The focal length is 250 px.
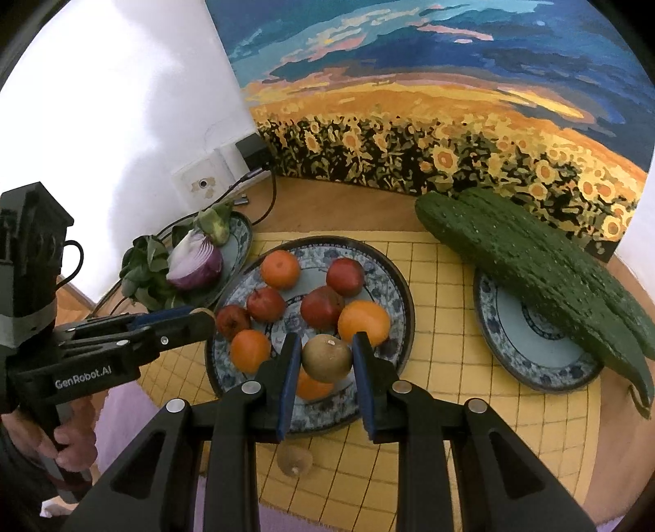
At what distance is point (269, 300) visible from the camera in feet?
0.646

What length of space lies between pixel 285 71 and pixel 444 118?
190mm

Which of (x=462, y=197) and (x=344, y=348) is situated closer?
(x=344, y=348)

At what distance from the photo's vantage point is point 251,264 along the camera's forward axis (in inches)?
9.54

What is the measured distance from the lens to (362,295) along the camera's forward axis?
0.664 feet

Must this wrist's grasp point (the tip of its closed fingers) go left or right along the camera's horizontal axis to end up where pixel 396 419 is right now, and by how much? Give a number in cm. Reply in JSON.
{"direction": "right", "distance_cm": 1.9}

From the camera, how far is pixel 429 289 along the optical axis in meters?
0.195

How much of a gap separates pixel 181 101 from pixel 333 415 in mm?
427

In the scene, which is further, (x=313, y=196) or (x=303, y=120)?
(x=313, y=196)

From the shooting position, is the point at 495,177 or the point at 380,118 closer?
the point at 495,177

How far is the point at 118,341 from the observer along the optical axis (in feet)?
0.288

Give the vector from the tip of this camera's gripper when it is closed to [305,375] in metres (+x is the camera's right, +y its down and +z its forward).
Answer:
(-0.015, 0.025, 0.016)

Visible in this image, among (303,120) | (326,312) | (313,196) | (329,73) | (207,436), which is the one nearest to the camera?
(207,436)

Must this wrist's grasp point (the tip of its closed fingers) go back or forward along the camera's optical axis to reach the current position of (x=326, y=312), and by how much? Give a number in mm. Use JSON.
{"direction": "forward", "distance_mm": 45}

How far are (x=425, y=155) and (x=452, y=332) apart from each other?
175 millimetres

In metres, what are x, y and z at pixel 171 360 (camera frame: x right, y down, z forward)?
(-0.171, 0.093, 0.223)

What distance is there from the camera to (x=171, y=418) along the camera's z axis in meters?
0.053

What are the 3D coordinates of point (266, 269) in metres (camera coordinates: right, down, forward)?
(-0.053, -0.005, 0.212)

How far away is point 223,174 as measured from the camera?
0.364 meters

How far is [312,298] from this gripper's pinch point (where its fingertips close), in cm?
5.6

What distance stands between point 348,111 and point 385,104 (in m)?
0.046

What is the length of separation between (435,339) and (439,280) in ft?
0.174

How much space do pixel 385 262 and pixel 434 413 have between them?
0.149 meters

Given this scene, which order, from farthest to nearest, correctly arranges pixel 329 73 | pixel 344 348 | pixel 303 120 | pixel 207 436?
pixel 303 120
pixel 329 73
pixel 344 348
pixel 207 436

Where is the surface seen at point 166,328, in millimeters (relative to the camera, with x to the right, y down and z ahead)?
(-97, 32, 125)

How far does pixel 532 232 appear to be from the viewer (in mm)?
138

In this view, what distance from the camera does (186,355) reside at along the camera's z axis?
22.2 centimetres
